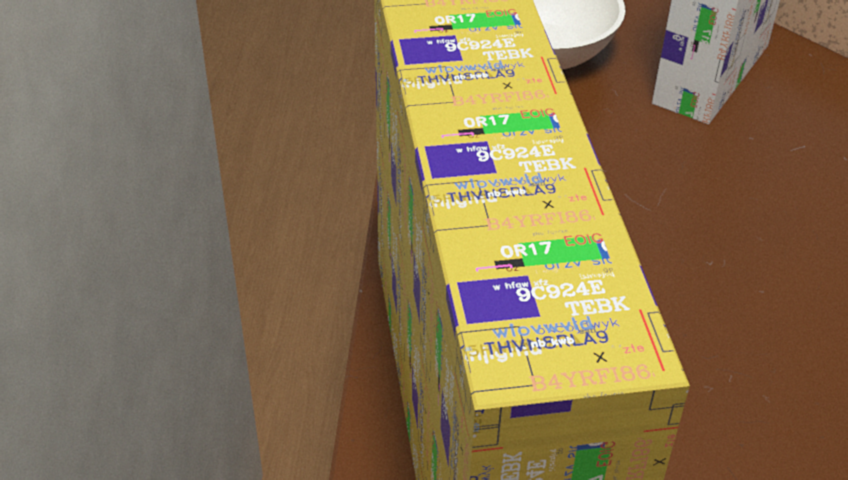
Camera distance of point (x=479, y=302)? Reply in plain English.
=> Estimated at 31.0 cm.
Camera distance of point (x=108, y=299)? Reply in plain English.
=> Estimated at 79.8 cm.
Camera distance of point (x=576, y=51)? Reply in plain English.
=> Estimated at 62.8 cm.
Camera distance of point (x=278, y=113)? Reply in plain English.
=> Estimated at 202.7 cm.
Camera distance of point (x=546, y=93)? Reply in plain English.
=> Estimated at 37.9 cm.
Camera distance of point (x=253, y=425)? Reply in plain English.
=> Estimated at 139.0 cm.
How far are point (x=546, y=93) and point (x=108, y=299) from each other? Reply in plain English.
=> Approximately 50.2 cm.
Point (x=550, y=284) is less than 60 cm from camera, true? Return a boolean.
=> true
